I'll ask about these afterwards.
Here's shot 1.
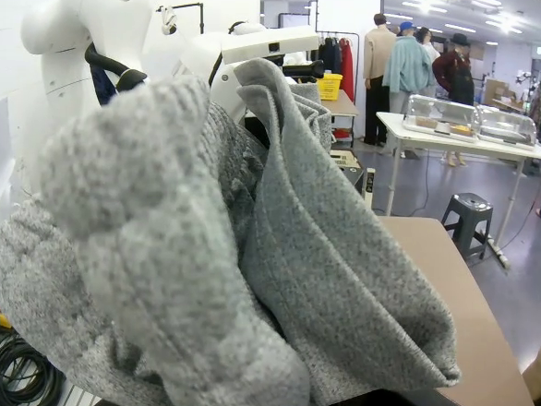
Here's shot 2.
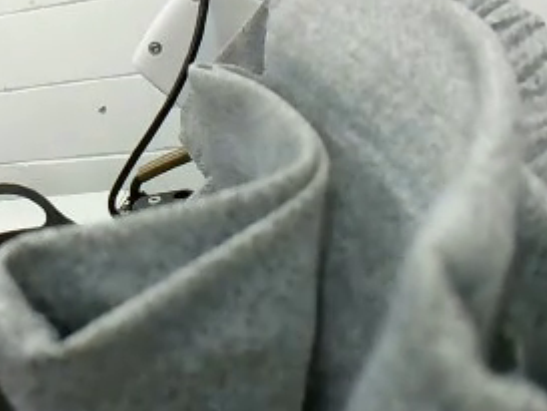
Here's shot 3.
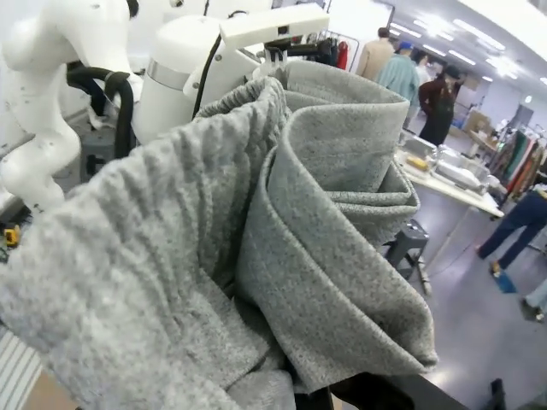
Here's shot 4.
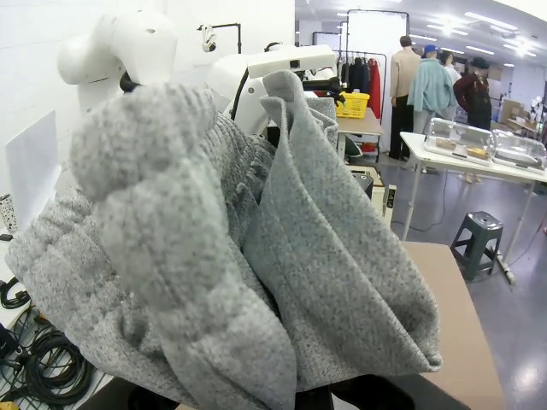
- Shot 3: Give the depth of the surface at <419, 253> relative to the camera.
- 2.18 meters.
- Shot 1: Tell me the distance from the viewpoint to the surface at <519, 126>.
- 1.57 meters.
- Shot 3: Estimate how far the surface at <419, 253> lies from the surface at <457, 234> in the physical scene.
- 1.18 meters.
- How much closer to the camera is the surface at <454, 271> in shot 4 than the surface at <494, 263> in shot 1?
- 1.24 meters.
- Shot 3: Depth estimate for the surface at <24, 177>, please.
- 0.56 meters.
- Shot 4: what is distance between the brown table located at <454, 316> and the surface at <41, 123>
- 1.28 meters.
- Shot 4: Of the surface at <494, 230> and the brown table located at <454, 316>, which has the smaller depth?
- The brown table located at <454, 316>.
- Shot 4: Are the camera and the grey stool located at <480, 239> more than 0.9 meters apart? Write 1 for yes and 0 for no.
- 1
